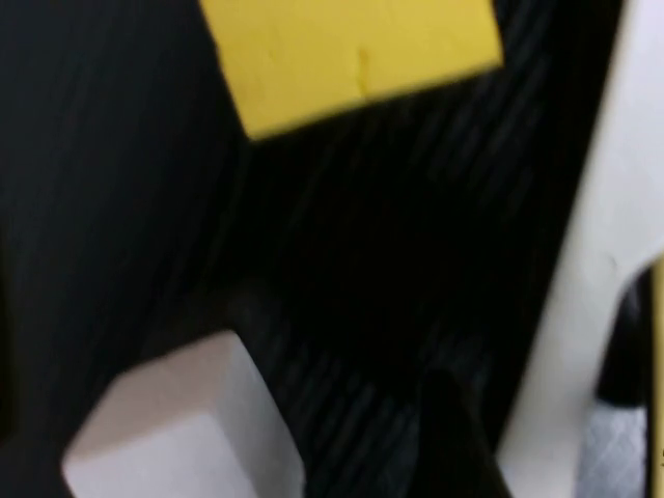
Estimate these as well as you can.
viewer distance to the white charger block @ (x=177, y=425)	102 millimeters
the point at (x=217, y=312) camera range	129 millimeters
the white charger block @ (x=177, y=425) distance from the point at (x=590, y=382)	81 millimeters
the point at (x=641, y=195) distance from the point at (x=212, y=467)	92 millimeters
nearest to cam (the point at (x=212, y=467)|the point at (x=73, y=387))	the point at (x=212, y=467)
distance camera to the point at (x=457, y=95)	118 millimeters
